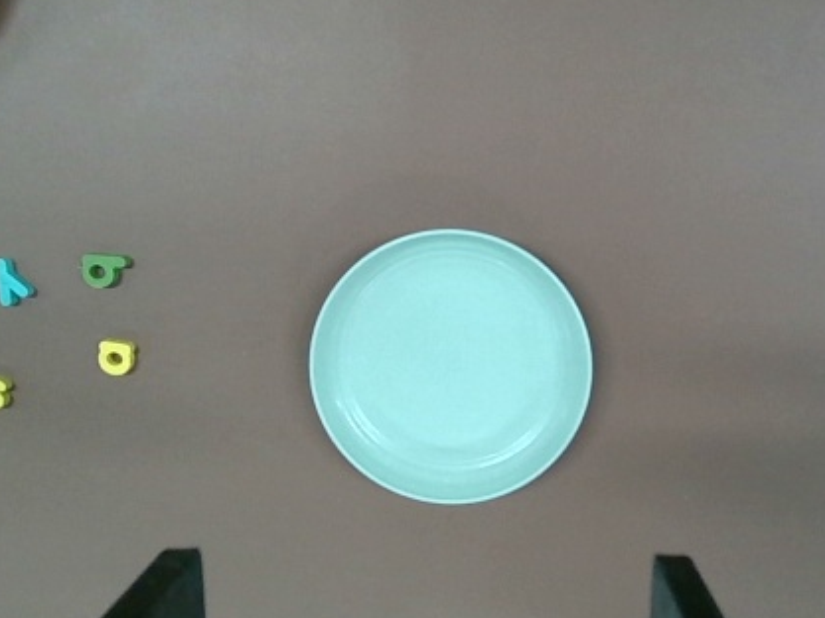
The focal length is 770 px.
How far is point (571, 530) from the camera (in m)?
0.578
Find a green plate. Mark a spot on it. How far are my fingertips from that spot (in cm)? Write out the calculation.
Where the fingertips would meet: at (434, 571), depth ~ 16.4 cm
Green plate: at (450, 366), depth ~ 55.5 cm
Forward = object depth - fingertip depth = 55.5 - 16.4 = 39.1 cm
Right of the fingertips ~ -1.4 cm
Down from the fingertips ~ -0.7 cm
Straight-line distance = sqrt(forward**2 + right**2 + down**2) = sqrt(39.1**2 + (-1.4)**2 + (-0.7)**2) = 39.1 cm
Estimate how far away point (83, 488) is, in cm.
58.9
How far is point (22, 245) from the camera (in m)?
0.559
